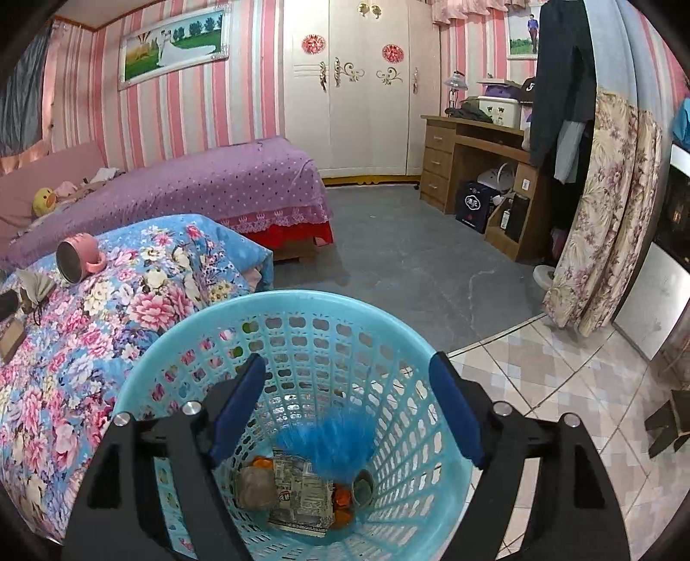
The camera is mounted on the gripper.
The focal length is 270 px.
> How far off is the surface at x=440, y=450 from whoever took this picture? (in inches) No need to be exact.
about 5 inches
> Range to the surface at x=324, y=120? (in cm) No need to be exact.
about 202 centimetres
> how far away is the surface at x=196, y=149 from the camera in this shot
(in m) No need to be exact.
about 2.27 metres
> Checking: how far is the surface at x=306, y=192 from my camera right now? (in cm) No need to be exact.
about 98 centimetres
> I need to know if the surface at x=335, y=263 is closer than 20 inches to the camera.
no
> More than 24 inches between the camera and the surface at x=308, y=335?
no
